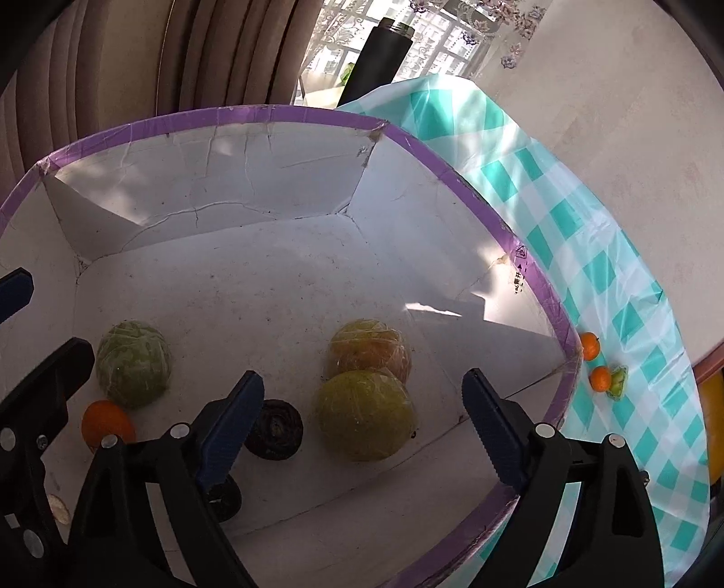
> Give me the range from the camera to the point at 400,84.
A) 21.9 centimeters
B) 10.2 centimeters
A) 21.9 centimeters
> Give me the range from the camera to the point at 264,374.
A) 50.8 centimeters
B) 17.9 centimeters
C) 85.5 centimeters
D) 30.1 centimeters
B) 17.9 centimeters
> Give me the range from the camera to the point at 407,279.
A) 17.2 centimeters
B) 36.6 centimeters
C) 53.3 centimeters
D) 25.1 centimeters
D) 25.1 centimeters
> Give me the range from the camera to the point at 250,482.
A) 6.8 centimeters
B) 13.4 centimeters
B) 13.4 centimeters
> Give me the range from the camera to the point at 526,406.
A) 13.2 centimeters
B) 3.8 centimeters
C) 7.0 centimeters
A) 13.2 centimeters
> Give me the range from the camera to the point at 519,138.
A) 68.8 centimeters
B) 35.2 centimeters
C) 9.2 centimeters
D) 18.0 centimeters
B) 35.2 centimeters
